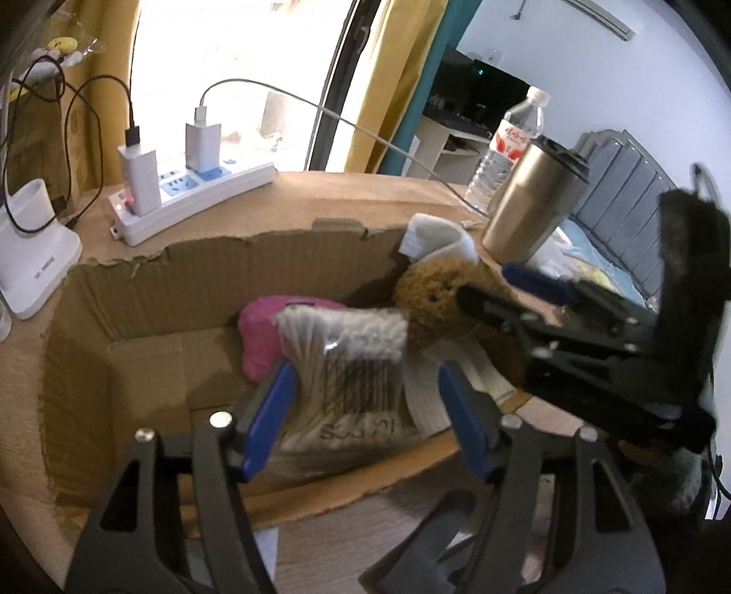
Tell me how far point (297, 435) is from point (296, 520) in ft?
0.19

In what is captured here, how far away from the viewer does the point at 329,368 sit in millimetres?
122

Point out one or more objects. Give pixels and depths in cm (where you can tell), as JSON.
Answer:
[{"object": "white cloth", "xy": [439, 238], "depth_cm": 17.8}, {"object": "torn cardboard box", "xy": [137, 293], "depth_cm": 11.9}, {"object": "water bottle", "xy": [512, 137]}, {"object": "brown plush toy", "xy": [434, 293], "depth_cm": 16.4}, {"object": "steel tumbler", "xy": [530, 206], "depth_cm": 25.8}, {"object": "white power strip", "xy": [192, 201], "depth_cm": 22.1}]

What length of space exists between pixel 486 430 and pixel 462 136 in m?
1.24

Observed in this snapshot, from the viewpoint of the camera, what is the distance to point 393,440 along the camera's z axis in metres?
0.12

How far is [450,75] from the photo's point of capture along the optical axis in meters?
1.12

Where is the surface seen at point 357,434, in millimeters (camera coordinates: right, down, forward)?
(-2, 64, 118)

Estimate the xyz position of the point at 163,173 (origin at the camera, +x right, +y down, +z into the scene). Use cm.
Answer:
(-21.1, -12.9, 22.1)

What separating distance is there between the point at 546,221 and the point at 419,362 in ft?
0.77

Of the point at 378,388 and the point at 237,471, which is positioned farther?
the point at 378,388

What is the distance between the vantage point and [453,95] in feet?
4.12

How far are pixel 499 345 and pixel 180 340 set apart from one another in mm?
211

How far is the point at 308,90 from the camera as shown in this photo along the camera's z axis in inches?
41.01

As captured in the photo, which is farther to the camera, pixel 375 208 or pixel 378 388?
pixel 375 208

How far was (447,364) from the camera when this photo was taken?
0.361 feet

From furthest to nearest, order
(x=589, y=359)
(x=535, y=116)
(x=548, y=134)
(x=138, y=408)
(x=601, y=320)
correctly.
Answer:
1. (x=548, y=134)
2. (x=535, y=116)
3. (x=601, y=320)
4. (x=138, y=408)
5. (x=589, y=359)

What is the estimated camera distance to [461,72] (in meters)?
1.13

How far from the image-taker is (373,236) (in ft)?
0.57
